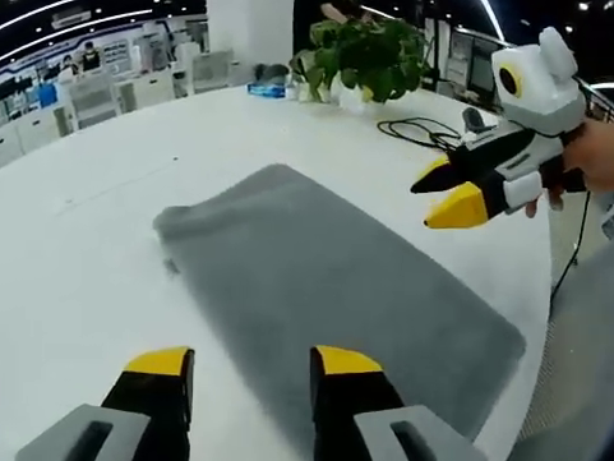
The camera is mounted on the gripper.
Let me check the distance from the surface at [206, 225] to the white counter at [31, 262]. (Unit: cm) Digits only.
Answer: 24.9
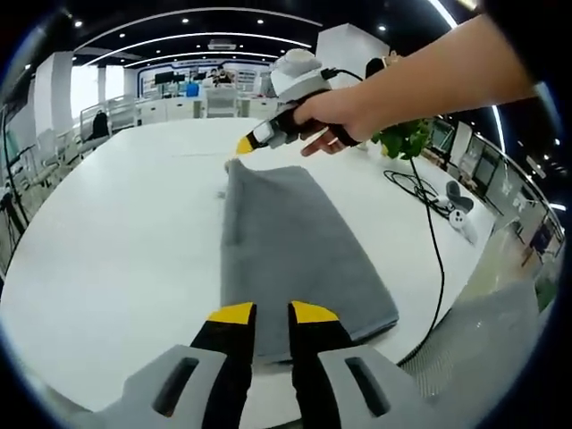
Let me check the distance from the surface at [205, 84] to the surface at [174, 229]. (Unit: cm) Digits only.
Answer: 338.4
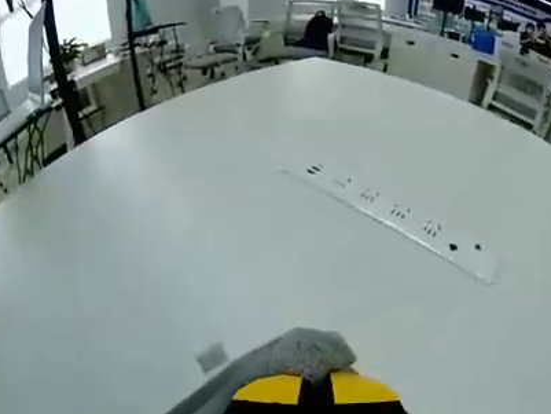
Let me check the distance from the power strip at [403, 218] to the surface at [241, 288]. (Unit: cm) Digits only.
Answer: 19.2
